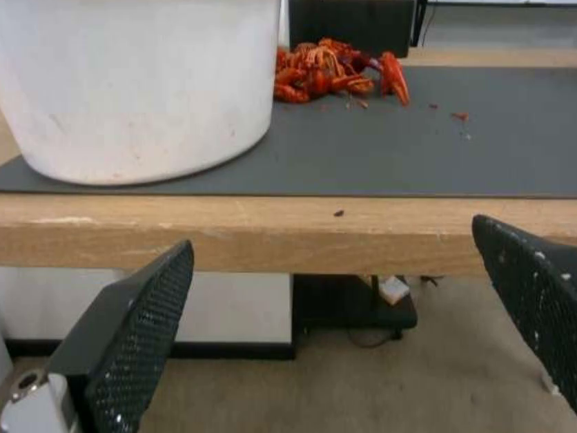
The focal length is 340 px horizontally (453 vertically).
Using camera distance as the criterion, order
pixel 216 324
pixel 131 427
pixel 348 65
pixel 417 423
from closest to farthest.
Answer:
pixel 131 427 < pixel 348 65 < pixel 417 423 < pixel 216 324

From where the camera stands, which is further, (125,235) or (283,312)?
(283,312)

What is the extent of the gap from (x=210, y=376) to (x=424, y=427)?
0.648m

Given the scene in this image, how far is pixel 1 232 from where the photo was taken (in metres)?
0.194

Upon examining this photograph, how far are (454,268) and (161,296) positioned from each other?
151mm

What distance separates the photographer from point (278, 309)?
3.450 feet

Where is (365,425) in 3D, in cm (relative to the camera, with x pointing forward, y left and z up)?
(94.3, -21.8, -44.1)

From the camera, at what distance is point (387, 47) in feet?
2.028

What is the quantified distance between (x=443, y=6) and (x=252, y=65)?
2.917 metres

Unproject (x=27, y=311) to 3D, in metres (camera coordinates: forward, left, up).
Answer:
(1.091, 0.820, -0.223)

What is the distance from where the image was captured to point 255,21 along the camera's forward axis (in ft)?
0.696

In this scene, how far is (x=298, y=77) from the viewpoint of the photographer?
35.9 centimetres

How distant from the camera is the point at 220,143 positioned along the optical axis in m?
0.228

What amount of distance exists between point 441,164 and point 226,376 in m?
0.979

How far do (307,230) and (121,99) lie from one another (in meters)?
0.115

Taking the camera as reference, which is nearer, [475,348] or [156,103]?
[156,103]

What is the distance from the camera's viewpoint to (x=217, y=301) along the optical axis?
41.68 inches

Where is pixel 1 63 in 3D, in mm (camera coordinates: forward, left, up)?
(185, 154, 62)

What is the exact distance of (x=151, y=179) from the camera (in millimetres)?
214

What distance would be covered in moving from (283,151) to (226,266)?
0.313 feet

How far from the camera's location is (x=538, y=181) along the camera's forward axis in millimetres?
214

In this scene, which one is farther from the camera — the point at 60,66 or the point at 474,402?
the point at 474,402

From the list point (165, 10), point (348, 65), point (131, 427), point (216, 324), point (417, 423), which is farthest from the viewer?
point (216, 324)
